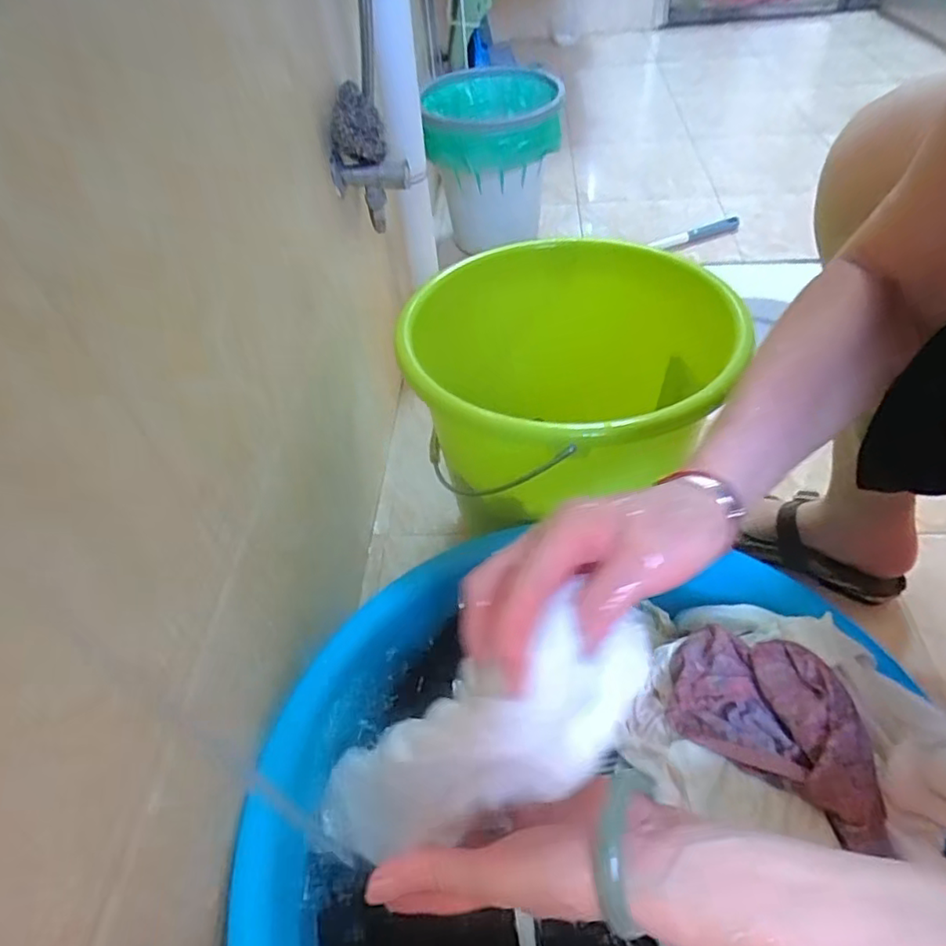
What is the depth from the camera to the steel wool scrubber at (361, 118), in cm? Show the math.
Edges: (351, 81), (360, 166)
Physical span across the view ≈ 9.4 cm
Span in the image = √((360 − 351)² + (166 − 81)²) = 85 px
Focal length ≈ 610 px
Distance = focal length × physical span ÷ span in the image = 610 × 9.4 ÷ 85 = 67.5 cm
